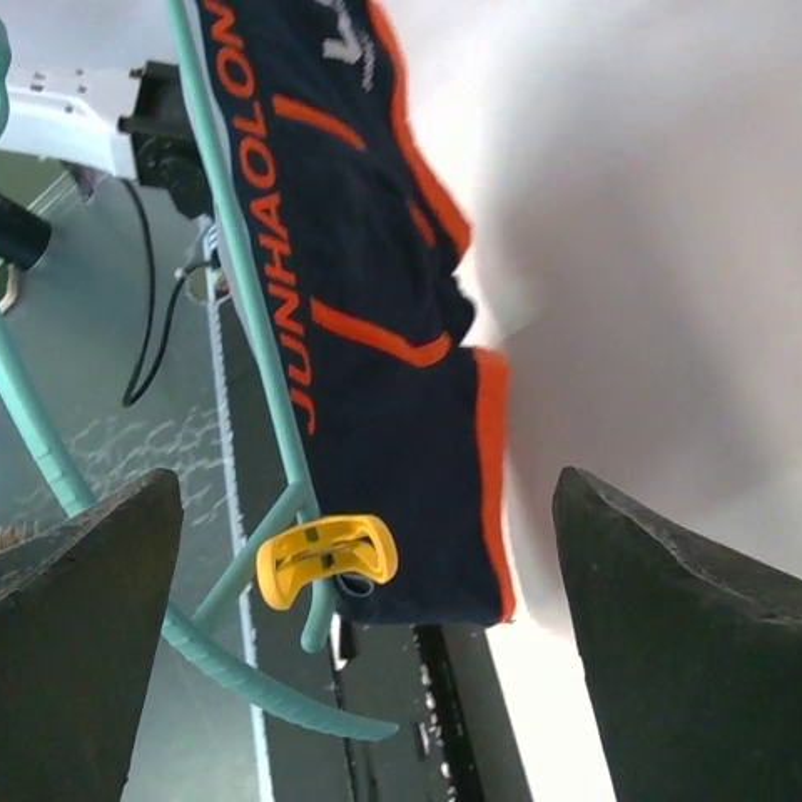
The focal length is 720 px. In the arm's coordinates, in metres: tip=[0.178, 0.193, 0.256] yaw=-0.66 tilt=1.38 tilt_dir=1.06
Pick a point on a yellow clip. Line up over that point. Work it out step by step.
Yellow clip: at (341, 543)
Going straight down, the gripper lands at: (696, 621)
Error right in the picture ~ -0.029 m
Error up in the picture ~ -0.003 m
Picture right, in the arm's axes = (cos(yaw), sin(yaw)) = (cos(-0.66), sin(-0.66)) = (0.790, -0.613)
Picture up, in the arm's axes = (-sin(yaw), cos(yaw)) = (0.613, 0.790)
Move = error right * picture right + error up * picture up = -0.029 * (0.790, -0.613) + (-0.003) * (0.613, 0.790) = (-0.025, 0.015) m
Target = tip + move = (0.178, 0.193) + (-0.025, 0.015) = (0.153, 0.208) m
Distance to move = sqrt((-0.025)**2 + 0.015**2) = 0.029 m
Lined up already (within 0.02 m)? 0.029 >= 0.02, so no
